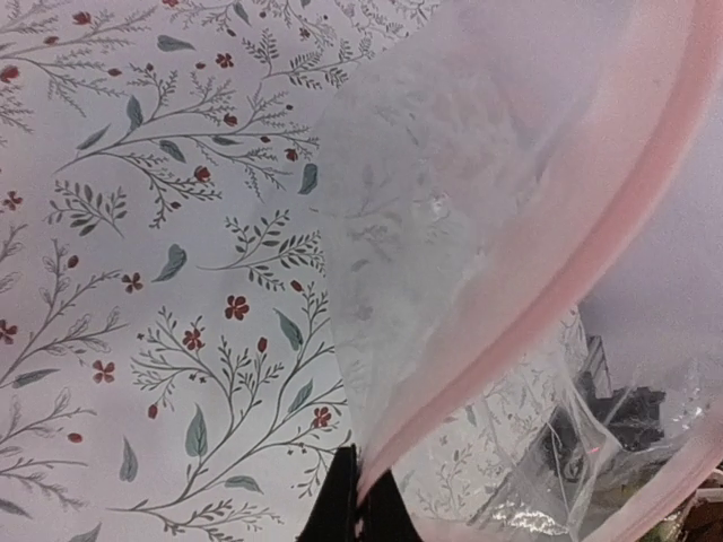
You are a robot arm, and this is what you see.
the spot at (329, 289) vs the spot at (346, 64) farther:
spot at (346, 64)
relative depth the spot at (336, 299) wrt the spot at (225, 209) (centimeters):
3.8
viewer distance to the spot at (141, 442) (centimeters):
17.9
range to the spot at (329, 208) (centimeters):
30.4
